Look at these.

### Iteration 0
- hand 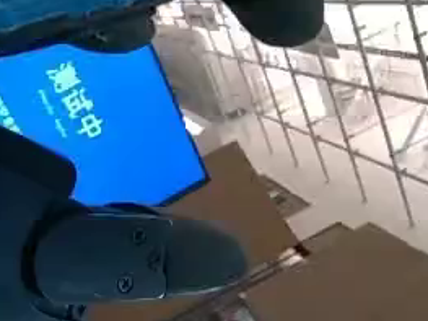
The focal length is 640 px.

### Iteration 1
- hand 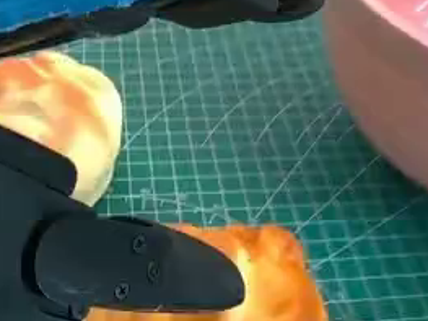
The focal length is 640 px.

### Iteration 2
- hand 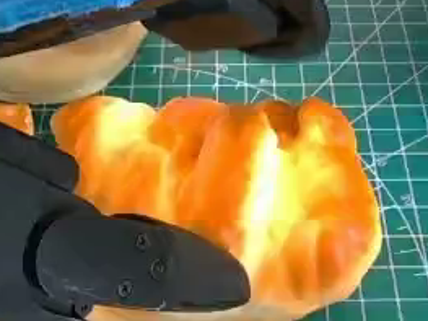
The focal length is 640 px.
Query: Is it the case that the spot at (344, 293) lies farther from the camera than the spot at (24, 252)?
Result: yes
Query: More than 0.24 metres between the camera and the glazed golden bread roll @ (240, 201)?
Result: no
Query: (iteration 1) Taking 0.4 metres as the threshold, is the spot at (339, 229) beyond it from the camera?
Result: no
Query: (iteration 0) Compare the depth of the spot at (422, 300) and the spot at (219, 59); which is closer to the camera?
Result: the spot at (422, 300)
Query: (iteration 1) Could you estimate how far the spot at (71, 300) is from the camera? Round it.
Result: 0.1 metres
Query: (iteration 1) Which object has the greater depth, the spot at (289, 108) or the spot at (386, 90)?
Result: the spot at (289, 108)
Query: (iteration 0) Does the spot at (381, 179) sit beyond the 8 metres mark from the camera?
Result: no
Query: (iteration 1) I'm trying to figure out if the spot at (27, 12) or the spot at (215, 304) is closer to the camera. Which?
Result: the spot at (27, 12)
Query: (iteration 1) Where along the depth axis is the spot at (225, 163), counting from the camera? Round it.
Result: 0.3 metres
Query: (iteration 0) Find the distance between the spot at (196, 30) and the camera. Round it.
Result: 5.5 metres
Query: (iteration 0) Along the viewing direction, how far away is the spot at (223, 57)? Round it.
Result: 5.5 metres
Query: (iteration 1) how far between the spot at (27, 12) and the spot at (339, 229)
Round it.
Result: 0.2 metres
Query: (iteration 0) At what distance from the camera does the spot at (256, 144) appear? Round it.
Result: 5.4 metres
